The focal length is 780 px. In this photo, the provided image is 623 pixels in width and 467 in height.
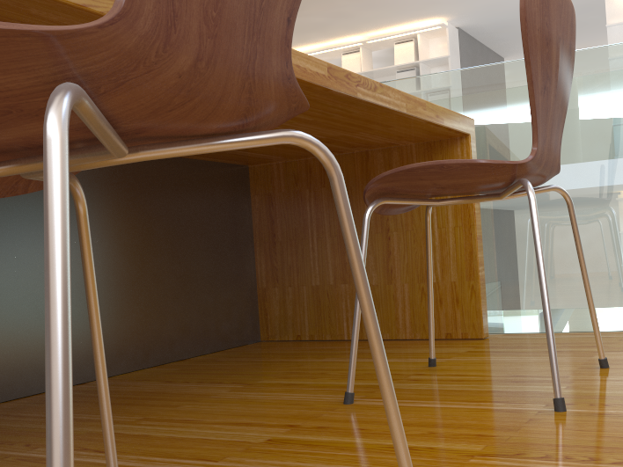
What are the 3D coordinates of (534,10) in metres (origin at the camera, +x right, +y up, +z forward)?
(0.35, 0.35, 1.23)

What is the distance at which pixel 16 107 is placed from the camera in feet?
1.54

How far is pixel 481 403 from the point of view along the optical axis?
1.26 meters

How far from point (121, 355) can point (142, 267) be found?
23cm

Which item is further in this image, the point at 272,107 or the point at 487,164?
the point at 487,164

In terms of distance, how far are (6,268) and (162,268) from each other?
0.50 m

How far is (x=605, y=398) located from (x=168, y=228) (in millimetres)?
1265

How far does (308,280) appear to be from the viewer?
7.79 feet

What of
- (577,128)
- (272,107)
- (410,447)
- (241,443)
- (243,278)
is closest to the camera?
(272,107)

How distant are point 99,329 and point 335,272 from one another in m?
1.54

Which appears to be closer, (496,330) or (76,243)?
(76,243)

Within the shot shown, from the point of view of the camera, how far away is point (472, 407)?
1233 millimetres

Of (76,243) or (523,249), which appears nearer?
(76,243)

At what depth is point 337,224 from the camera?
2325 mm

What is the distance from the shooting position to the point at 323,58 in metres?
9.65

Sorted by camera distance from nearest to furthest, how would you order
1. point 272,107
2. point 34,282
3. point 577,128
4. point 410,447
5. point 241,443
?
point 272,107
point 410,447
point 241,443
point 34,282
point 577,128

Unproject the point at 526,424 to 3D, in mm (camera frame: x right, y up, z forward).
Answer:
(305, -271, 1093)

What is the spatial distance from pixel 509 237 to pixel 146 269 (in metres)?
1.00

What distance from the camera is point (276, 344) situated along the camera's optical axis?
2.36m

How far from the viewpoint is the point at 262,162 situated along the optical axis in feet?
7.93

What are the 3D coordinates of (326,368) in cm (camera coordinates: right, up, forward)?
(3, -31, 177)

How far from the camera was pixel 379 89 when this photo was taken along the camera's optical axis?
1614 millimetres

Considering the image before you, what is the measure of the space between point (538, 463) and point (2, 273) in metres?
1.19
